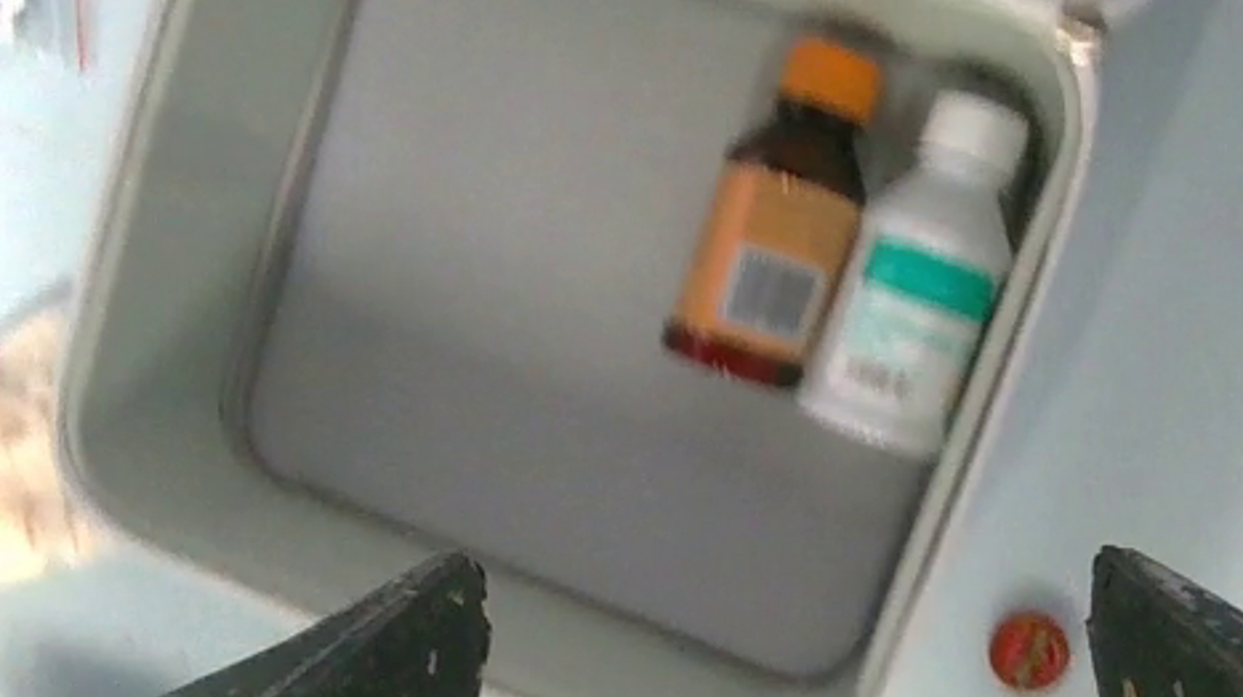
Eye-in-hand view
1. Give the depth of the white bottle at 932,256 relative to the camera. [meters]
0.320m
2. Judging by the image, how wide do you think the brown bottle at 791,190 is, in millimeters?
42mm
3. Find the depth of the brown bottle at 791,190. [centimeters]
32.5cm
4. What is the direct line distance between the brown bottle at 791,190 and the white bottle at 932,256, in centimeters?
4.4cm
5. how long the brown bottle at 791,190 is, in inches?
4.0in
